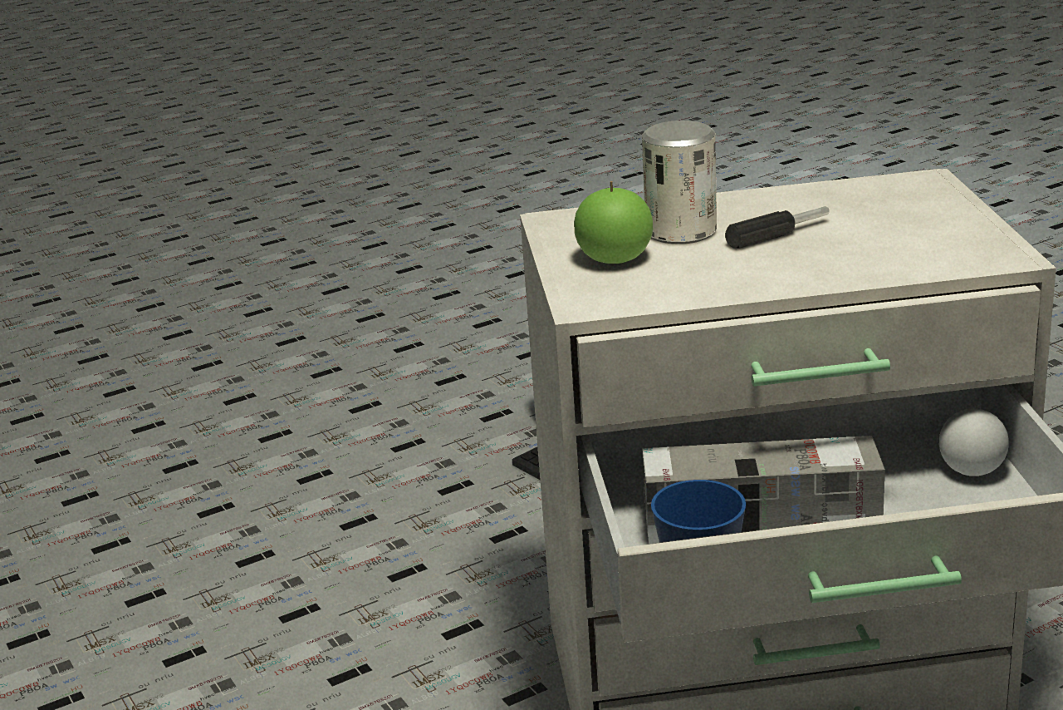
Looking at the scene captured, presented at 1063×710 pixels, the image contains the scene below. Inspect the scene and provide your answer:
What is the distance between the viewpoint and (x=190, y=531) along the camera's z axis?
2204mm

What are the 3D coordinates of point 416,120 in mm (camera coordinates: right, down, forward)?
(-282, -576, 3851)

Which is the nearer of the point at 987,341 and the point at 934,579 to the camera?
the point at 934,579

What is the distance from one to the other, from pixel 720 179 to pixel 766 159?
15.9 cm

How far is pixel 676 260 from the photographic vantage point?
1.57m

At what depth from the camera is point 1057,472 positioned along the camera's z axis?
146.7 cm

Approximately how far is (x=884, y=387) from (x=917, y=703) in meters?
0.39

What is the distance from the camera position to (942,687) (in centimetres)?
167.8

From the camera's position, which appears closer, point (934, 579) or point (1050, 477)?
point (934, 579)

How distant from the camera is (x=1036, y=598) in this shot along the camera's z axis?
1.93 metres

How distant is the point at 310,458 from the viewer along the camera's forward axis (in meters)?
2.37

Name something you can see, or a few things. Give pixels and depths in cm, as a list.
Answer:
- ball (973, 441): 152.3 cm
- screwdriver (768, 226): 158.5 cm

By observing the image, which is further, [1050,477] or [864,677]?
[864,677]

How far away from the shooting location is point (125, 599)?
2063 mm

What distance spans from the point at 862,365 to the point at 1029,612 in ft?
2.03

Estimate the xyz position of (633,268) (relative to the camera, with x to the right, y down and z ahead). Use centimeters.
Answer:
(10.1, -8.6, 155.8)

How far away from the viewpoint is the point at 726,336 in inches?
57.64

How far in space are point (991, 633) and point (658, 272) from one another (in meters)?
0.53
